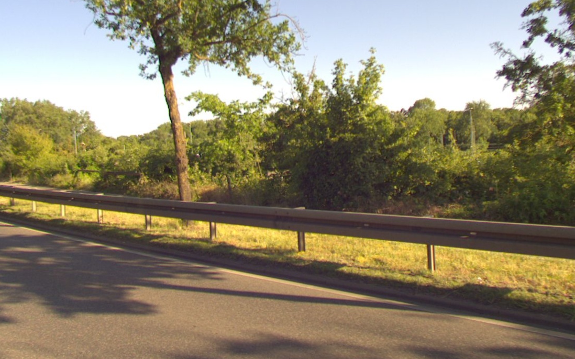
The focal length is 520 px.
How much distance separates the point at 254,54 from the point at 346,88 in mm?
2311

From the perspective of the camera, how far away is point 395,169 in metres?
11.4

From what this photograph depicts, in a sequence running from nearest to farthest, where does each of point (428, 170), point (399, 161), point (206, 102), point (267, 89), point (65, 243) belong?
point (65, 243) → point (428, 170) → point (399, 161) → point (267, 89) → point (206, 102)

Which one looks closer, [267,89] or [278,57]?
[278,57]

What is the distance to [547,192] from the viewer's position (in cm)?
925

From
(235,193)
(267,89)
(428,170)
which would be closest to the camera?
(428,170)

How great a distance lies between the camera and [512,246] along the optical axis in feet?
17.3

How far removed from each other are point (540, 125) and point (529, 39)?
7.75 feet

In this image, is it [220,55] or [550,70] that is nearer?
[220,55]

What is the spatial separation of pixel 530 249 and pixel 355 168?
6271 millimetres

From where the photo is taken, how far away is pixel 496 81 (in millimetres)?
15073

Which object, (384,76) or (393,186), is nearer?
(384,76)

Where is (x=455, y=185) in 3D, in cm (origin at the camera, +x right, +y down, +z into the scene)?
(358, 12, 1125)

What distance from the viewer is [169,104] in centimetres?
1022

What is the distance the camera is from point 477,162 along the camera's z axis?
38.2 ft

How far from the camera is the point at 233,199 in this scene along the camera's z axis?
14151mm

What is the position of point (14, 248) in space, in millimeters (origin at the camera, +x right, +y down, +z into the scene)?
(-5068, 1246, 9636)

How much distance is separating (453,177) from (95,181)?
15917 millimetres

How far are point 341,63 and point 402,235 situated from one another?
6391 mm

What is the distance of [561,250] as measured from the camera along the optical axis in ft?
16.4

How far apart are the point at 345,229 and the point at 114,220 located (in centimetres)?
769

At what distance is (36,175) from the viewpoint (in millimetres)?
26378

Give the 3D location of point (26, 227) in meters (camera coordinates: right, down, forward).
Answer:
(-6.10, 1.10, 12.11)
